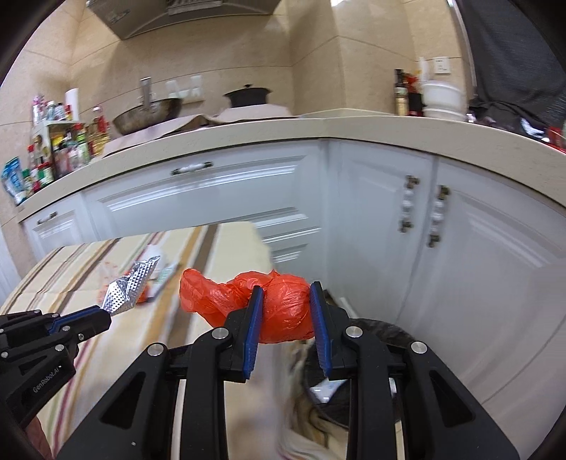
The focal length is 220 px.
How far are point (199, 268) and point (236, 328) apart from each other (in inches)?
10.61

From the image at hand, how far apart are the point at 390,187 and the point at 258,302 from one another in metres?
0.44

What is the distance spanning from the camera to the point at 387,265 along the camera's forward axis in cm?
51.3

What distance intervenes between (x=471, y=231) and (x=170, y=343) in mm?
460

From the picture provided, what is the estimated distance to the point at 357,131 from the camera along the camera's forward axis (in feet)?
1.53

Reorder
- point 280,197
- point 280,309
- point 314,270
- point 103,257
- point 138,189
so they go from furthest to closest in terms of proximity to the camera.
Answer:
point 314,270
point 280,197
point 138,189
point 103,257
point 280,309

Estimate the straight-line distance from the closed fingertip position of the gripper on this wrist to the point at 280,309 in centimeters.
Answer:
1.3

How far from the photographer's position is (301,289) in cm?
12.4

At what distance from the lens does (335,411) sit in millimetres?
316

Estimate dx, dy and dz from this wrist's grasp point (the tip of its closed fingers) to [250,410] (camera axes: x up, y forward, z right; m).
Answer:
(-0.106, 0.007, -0.030)

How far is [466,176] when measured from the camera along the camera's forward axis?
0.825 feet

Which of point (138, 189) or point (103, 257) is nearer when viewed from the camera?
point (103, 257)

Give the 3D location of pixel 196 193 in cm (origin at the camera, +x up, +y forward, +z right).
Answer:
(13.1, 59.0, -26.1)

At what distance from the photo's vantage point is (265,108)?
70.1 centimetres

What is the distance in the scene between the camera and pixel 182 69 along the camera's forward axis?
78.2 centimetres

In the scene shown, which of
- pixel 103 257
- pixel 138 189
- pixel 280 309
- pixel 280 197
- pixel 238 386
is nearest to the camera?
pixel 280 309

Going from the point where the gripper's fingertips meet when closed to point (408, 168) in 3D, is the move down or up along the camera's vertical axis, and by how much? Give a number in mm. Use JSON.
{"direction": "up", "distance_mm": 177}

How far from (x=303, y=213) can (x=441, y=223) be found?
47.8cm

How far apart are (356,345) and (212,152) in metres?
0.60

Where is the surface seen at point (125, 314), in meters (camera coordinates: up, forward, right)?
(-0.106, 0.227, -0.224)

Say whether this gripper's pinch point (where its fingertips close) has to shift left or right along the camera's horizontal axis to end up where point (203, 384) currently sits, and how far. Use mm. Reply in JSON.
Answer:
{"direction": "left", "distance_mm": 25}

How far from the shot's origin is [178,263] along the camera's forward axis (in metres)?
0.34

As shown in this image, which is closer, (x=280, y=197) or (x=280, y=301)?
(x=280, y=301)

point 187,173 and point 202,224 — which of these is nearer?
point 187,173

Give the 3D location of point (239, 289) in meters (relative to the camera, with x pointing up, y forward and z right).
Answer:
(-0.031, 0.127, -0.028)

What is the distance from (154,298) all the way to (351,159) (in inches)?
22.34

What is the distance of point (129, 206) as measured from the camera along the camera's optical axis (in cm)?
53.0
